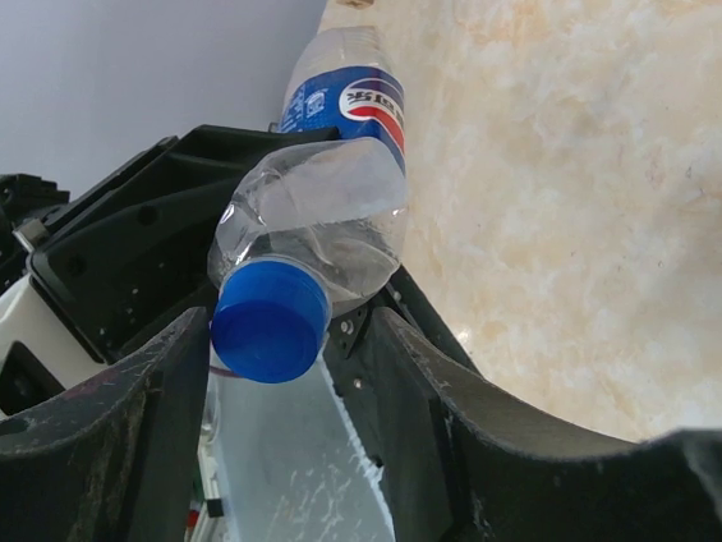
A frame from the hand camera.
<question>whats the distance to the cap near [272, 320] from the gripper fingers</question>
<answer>20 mm, roughly.</answer>
